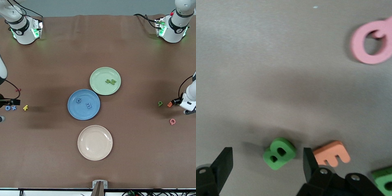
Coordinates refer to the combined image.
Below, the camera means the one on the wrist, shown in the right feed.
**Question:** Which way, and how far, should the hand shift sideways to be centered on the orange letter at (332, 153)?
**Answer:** Close to 0.063 m to the right.

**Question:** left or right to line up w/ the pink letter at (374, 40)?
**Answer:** Pretty sure it's right.

